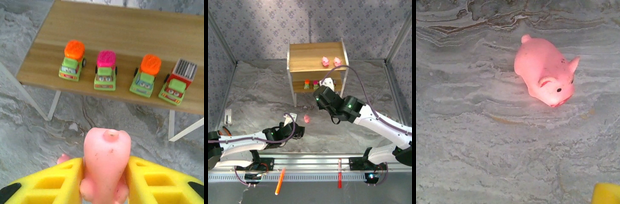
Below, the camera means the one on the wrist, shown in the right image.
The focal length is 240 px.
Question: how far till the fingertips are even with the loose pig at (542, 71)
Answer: 7.6cm along the approach axis.

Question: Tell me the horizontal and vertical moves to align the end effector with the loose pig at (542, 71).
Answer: Go 3.4cm right and 2.7cm up.

